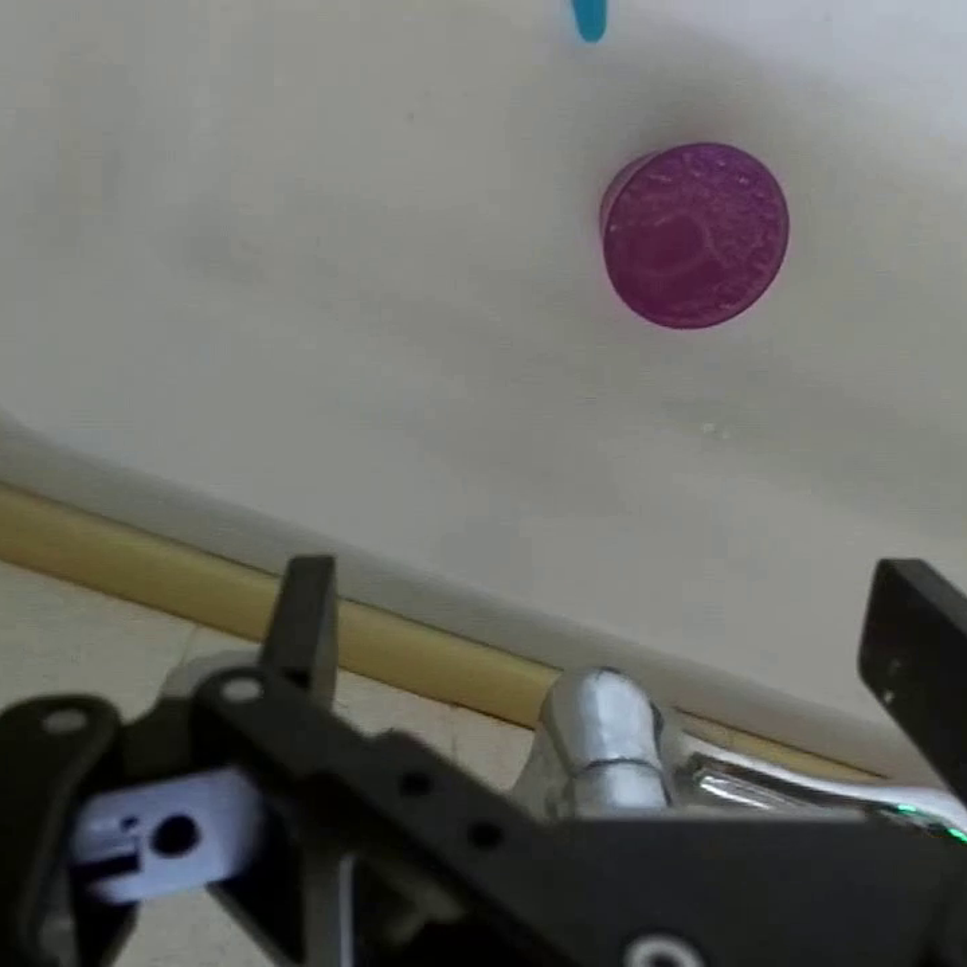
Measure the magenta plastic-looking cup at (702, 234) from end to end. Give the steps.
Actual size ≈ 7.6 cm
Opposite edges: (604, 244), (787, 227)
Apparent size = √((787 − 604)² + (244 − 227)²) = 184 px
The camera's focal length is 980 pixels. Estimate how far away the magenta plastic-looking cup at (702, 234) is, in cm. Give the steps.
Distance = focal length × actual size / apparent size = 980 × 7.6 / 184 = 40.5 cm
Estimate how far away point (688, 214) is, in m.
0.41
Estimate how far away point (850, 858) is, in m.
0.09
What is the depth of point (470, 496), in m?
0.48
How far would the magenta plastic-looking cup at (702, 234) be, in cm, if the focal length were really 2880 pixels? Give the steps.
Distance = focal length × actual size / apparent size = 2880 × 7.6 / 184 = 119.0 cm
